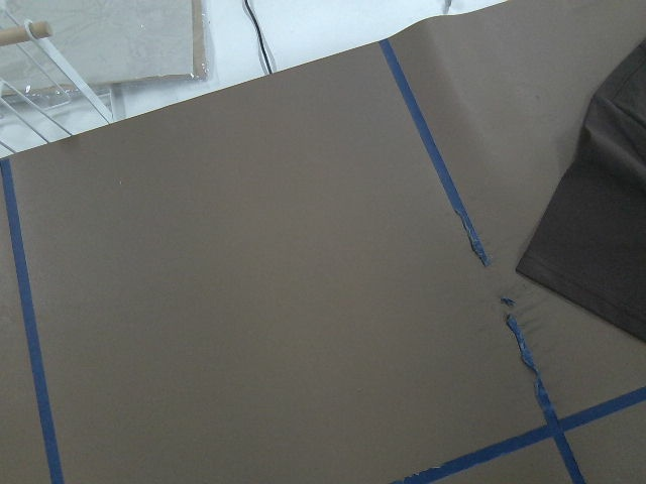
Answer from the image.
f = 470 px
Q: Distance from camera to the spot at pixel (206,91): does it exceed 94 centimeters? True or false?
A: False
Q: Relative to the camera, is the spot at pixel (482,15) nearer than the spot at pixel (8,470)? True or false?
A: False
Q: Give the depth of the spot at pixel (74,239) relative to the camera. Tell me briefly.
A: 44.3 centimeters, roughly.
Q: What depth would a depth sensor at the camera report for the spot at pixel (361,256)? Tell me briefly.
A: Approximately 43.0 centimeters.
